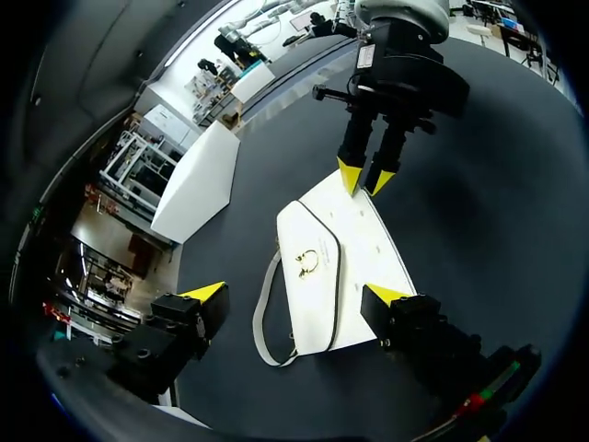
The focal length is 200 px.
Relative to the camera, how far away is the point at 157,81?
3.60m

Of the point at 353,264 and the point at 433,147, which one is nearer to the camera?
the point at 353,264

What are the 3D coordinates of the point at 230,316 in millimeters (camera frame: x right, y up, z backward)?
(-121, -185, -326)

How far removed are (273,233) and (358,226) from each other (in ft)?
0.64

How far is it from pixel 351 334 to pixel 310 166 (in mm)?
322

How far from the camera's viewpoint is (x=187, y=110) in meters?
4.38

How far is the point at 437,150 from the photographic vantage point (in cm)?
22.4

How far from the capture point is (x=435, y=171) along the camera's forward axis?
0.707 feet

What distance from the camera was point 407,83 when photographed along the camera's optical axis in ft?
0.32

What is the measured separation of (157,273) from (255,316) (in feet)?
13.36

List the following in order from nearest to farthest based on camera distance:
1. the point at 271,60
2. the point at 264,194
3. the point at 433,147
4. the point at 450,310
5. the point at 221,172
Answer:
the point at 450,310 → the point at 433,147 → the point at 264,194 → the point at 221,172 → the point at 271,60

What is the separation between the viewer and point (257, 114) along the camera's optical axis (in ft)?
2.79

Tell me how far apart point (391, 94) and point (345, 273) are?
6.72 inches

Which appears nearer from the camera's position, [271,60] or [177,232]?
[177,232]

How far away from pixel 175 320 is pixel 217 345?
13.21 inches

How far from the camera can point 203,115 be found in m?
4.53

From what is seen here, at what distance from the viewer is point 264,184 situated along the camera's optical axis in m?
0.46

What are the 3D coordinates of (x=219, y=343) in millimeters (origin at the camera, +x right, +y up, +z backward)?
(-148, -244, -309)

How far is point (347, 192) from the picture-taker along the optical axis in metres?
0.23

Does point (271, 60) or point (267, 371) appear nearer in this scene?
point (267, 371)

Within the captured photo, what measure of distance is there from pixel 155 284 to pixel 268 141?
13.022 ft

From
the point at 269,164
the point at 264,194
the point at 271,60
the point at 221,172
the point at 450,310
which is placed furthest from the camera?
the point at 271,60

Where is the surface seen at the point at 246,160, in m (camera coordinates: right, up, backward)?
(-0.159, 0.195, -0.612)
